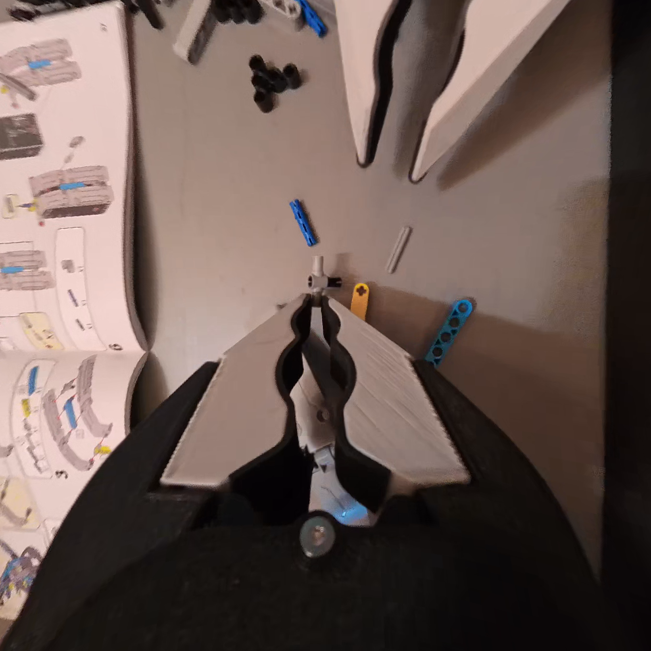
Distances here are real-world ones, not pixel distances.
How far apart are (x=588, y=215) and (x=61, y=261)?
264mm

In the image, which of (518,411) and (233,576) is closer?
(233,576)

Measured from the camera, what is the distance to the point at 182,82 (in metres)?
0.171

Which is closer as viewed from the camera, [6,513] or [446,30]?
[446,30]

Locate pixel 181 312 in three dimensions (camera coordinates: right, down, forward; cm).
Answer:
(-8.1, -0.7, 17.9)

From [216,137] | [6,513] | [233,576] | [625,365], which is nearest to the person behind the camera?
[233,576]

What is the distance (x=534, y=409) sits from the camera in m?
0.157

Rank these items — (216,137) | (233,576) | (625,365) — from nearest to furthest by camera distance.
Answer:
(233,576) < (625,365) < (216,137)

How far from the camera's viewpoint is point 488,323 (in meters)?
0.158

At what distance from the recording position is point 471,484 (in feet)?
0.208

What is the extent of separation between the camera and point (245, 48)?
166 mm

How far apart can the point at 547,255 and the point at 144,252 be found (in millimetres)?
208

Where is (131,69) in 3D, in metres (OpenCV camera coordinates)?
(-0.105, -0.138, 0.174)

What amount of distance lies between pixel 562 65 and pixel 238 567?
0.218m

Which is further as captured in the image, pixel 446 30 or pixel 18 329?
pixel 18 329

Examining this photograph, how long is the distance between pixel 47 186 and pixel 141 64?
3.29 inches

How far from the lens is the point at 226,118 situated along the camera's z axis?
16.9 cm

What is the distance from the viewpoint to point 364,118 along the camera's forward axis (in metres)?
0.116

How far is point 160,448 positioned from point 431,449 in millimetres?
59

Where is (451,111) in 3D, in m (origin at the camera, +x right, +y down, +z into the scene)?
(0.040, -0.067, 0.103)

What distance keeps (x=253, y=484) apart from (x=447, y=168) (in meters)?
0.159

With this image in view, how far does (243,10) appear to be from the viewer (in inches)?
6.22

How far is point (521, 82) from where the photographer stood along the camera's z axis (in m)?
0.149
